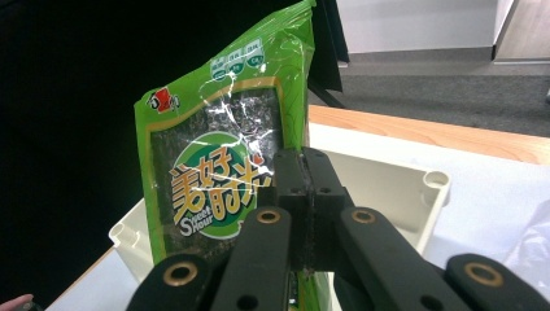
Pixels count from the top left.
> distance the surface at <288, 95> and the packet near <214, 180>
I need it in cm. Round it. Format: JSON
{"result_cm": 5}
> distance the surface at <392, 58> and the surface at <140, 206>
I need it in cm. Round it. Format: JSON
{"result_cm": 169}
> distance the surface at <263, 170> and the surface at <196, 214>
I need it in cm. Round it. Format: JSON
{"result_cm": 4}
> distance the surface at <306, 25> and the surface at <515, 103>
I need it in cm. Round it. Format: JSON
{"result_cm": 141}
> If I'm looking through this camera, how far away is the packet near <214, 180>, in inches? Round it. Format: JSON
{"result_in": 5}
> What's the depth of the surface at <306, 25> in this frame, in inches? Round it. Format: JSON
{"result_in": 5}
